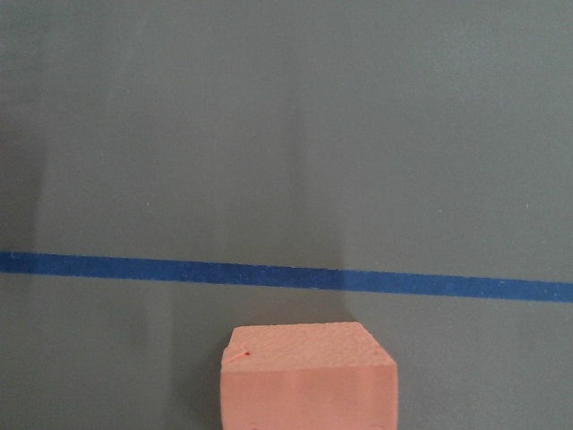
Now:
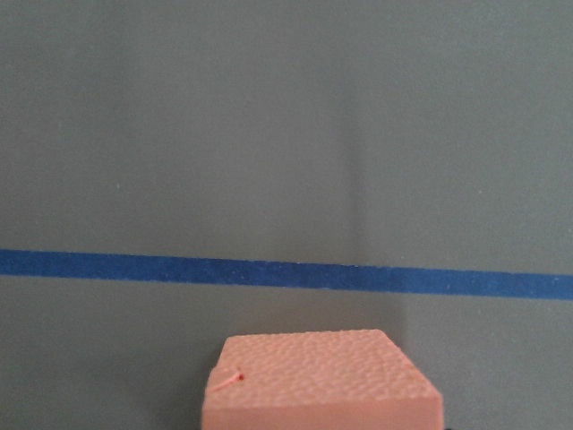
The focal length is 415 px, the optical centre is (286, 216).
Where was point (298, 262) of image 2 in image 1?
[293, 266]
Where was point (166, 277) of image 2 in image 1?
[186, 277]
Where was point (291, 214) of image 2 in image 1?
[287, 227]
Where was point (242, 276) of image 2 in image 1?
[247, 277]
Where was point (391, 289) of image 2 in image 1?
[368, 289]
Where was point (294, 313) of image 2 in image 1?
[289, 308]
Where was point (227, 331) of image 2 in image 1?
[234, 323]
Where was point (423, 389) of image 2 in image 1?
[384, 360]
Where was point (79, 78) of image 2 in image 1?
[117, 116]
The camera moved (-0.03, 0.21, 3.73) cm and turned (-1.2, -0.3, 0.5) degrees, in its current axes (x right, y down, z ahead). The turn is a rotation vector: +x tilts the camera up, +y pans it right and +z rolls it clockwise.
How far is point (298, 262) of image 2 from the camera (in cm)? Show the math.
Match in image 1: (293, 266)
Lens distortion: small
Without the rotation = (293, 266) rotated by (1.2, 0.3, -0.5) degrees = (296, 257)
Shift in y = 257 - 262 = -5 px, too small to triangulate
Depth by eye ~ 15.8 cm
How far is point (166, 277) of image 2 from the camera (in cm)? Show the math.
Match in image 1: (186, 277)
Lens distortion: small
Without the rotation = (186, 277) rotated by (1.2, 0.3, -0.5) degrees = (189, 269)
Shift in x = 189 - 166 = 23 px
Pixels from centre = 189 - 286 = -97 px
Depth = (focal length * move right - pixels from centre * move ahead) / shift = (415 * (-0.03) - (-97) * 3.73) / 23 = (-12.45 - (-361.81)) / 23 = 349.36 / 23 = 15.2 cm
